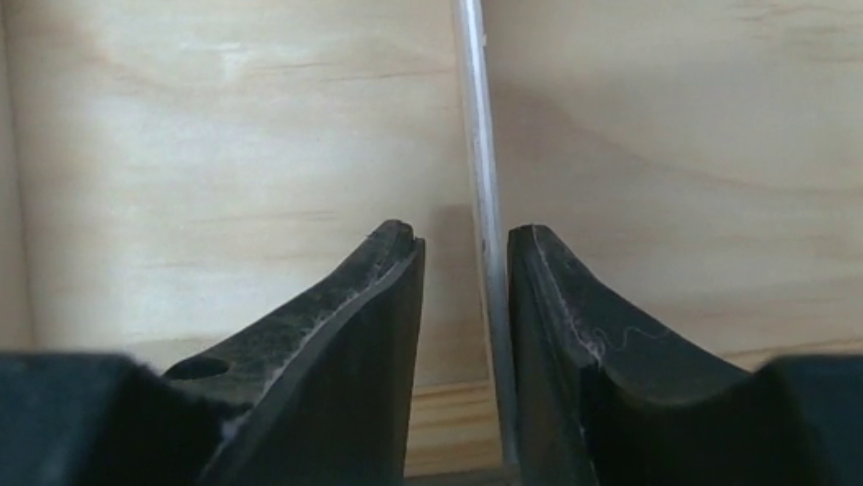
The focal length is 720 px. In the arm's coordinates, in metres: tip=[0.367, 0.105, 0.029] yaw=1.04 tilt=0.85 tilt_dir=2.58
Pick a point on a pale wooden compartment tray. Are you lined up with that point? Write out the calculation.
Pale wooden compartment tray: at (227, 7)
Going straight down, the gripper lands at: (459, 223)
Error right in the picture: about -0.055 m
Error up in the picture: about 0.051 m
Picture right, in the arm's axes = (cos(yaw), sin(yaw)) = (cos(1.04), sin(1.04)) = (0.506, 0.862)
Picture up, in the arm's axes = (-sin(yaw), cos(yaw)) = (-0.862, 0.506)
Move = error right * picture right + error up * picture up = -0.055 * (0.506, 0.862) + 0.051 * (-0.862, 0.506) = (-0.072, -0.022) m
New position = tip + move = (0.367, 0.105) + (-0.072, -0.022) = (0.295, 0.083) m
Distance to move = sqrt((-0.072)^2 + (-0.022)^2) = 0.075 m
Lined up (within 0.02 m)? 0.075 >= 0.02, so no
